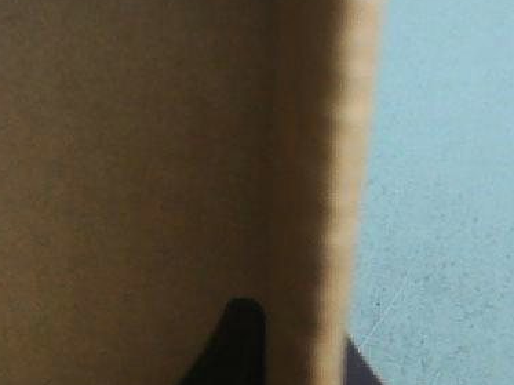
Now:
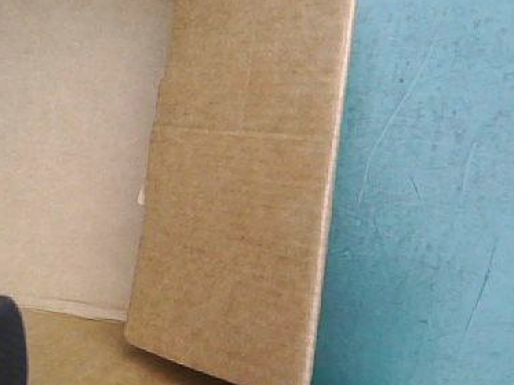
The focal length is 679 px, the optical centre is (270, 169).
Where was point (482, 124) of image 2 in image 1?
[445, 356]
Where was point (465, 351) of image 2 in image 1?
out of view
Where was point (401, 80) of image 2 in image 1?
[378, 304]
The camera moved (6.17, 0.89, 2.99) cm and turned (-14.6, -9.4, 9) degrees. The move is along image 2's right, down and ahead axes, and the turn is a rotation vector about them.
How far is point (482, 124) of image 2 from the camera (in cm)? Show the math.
Same point in image 1: (445, 356)
Lens distortion: small
Corrected for the turn = (445, 356) rotated by (14.6, 9.4, -9) degrees = (577, 145)
Parallax in x = 577 - 482 = 95 px
Pixels from centre = 577 - 270 = 307 px
Depth = (focal length × move right - pixels from centre × move ahead) / parallax = (679 × 6.17 - 307 × 2.99) / 95 = (4189.43 - 917.93) / 95 = 3271.5 / 95 = 34.4 cm
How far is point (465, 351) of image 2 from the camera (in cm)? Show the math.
Same point in image 1: out of view, so can't triangulate
Depth ≈ 32.9 cm
